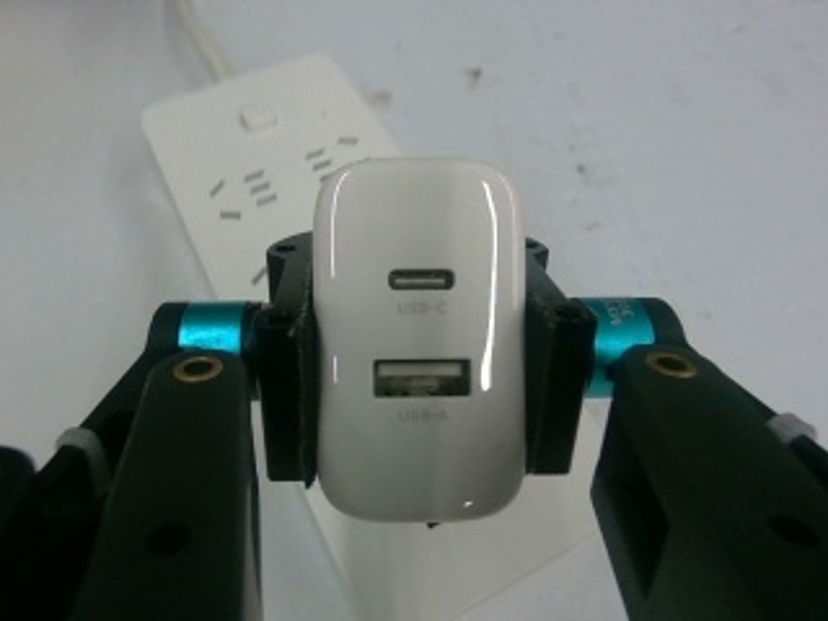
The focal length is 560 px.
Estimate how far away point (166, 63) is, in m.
0.283
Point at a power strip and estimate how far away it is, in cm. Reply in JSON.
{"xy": [252, 138], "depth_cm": 21.8}
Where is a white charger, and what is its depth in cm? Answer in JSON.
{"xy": [420, 236], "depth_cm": 9.5}
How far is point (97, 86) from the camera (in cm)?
27.3
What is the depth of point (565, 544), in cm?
17.1
